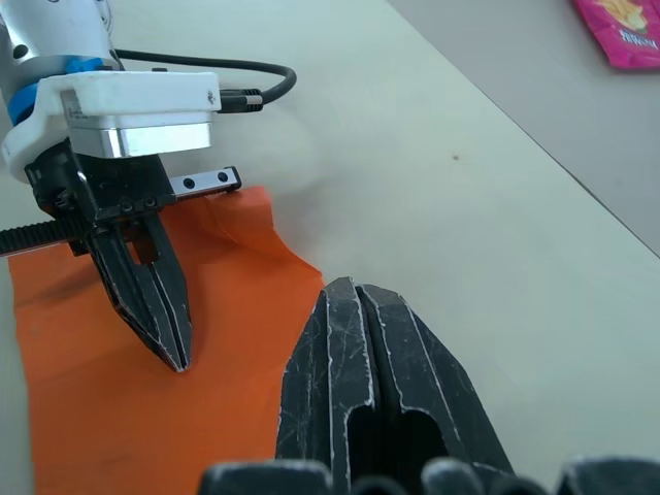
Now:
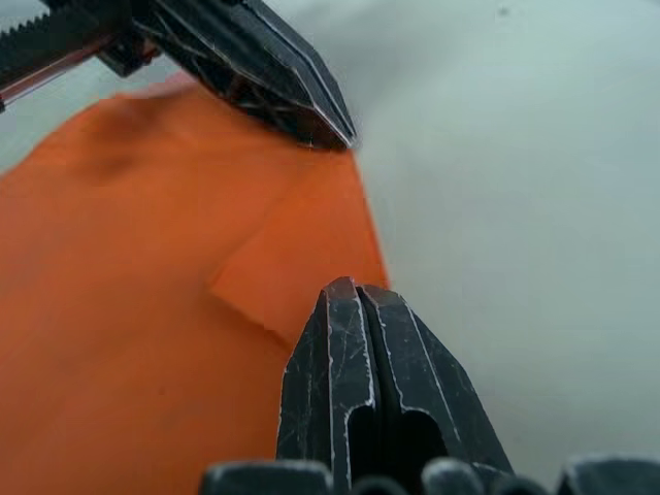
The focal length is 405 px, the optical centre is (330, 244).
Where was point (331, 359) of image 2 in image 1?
on the gripper
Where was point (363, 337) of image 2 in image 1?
on the gripper
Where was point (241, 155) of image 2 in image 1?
[265, 253]
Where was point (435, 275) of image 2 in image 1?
hidden
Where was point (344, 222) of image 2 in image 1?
hidden
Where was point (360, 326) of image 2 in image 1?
on the gripper
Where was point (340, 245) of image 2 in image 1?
hidden
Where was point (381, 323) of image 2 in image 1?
on the gripper
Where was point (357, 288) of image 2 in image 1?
on the gripper
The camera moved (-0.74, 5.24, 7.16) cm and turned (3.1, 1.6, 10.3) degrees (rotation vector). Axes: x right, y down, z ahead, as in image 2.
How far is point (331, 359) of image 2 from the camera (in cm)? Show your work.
Same point in image 1: it moves with the camera, so can't triangulate
Depth ≈ 6.5 cm
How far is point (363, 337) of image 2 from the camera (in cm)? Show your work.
Same point in image 1: it moves with the camera, so can't triangulate
Depth ≈ 7.0 cm
